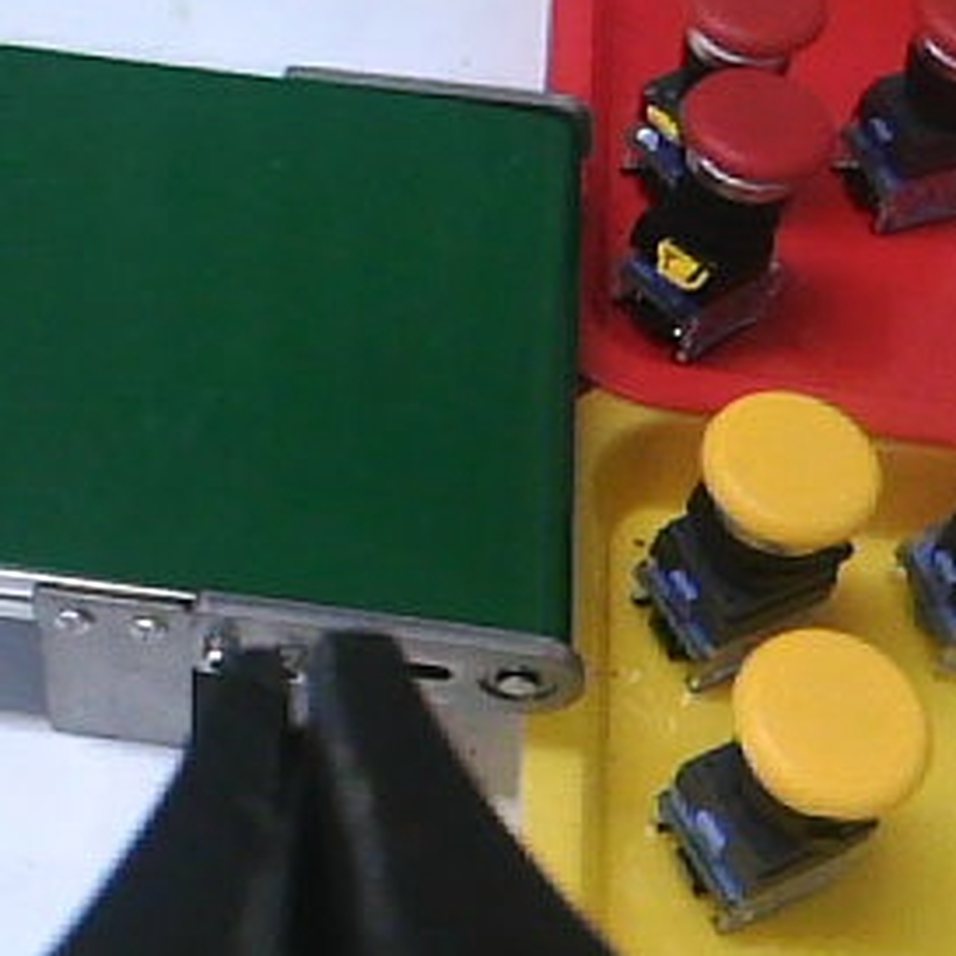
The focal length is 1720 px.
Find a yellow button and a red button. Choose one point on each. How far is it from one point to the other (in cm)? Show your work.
Yellow button: at (835, 730), depth ≈ 33.2 cm
Red button: at (754, 5), depth ≈ 45.4 cm
Offset across the image ≈ 16.1 cm
Depth offset = 45.4 - 33.2 = 12.2 cm
Total distance = √(offset across the image² + depth offset²) = √(16.1² + 12.2²) = 20.2 cm
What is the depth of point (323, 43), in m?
0.549
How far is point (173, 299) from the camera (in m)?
0.397
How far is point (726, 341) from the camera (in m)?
0.479
